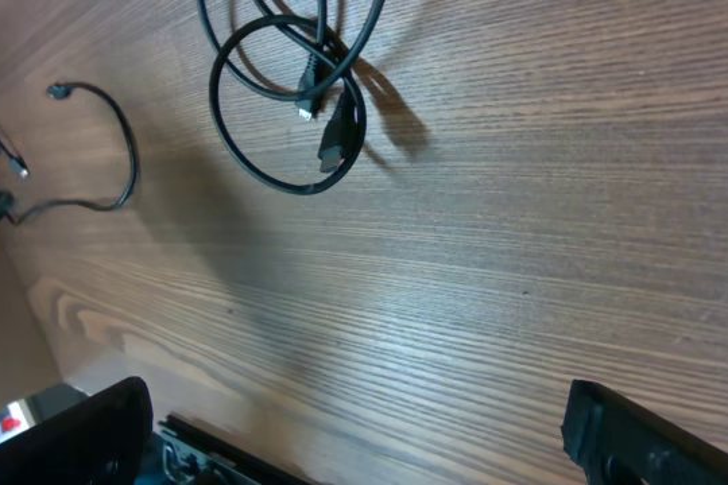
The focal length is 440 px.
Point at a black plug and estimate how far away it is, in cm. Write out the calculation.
Pixel: (340, 130)
Opposite edges: (322, 172), (354, 102)
Size in the image = sqrt((354 - 322)^2 + (172 - 102)^2) = 77 px
Physical size: about 4.5 cm
Depth = focal length * physical size / size in the image = 440 * 4.5 / 77 = 25.7 cm
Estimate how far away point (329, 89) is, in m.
0.280
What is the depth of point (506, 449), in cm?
29.9
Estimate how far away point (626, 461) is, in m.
0.076
